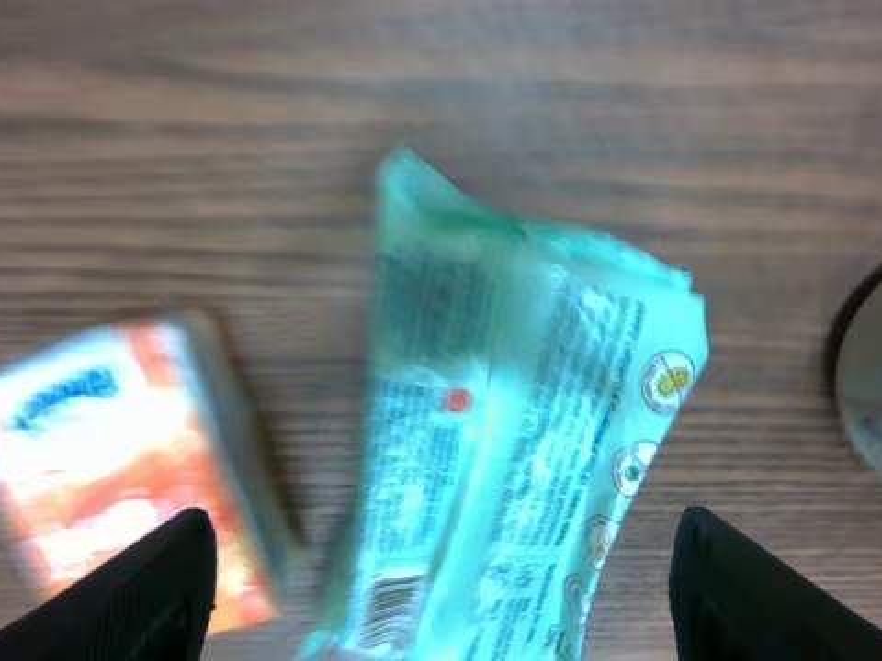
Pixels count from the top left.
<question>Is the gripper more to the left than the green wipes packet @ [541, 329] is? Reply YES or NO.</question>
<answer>YES</answer>
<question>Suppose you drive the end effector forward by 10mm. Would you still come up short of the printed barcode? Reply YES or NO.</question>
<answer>YES</answer>
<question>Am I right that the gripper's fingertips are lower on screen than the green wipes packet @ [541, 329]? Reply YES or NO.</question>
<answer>YES</answer>
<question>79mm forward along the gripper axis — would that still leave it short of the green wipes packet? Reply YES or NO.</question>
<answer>NO</answer>
